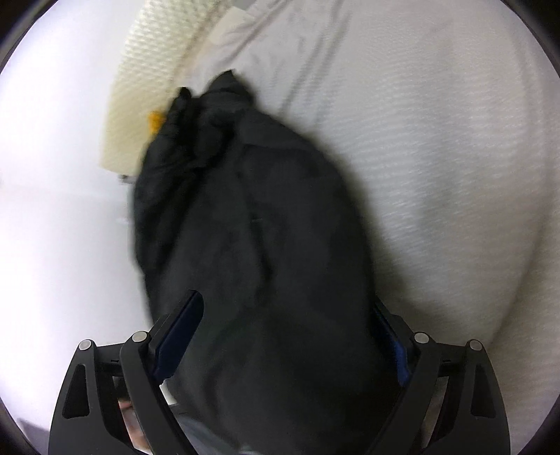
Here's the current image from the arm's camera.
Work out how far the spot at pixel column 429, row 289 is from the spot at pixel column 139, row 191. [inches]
16.6 inches

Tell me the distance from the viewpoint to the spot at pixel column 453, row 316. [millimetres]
84 millimetres

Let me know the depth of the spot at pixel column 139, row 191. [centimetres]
32.5 centimetres

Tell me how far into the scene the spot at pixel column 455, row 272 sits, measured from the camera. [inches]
3.5 inches

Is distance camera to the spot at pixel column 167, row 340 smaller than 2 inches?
No

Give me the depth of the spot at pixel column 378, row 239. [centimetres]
13.1 centimetres

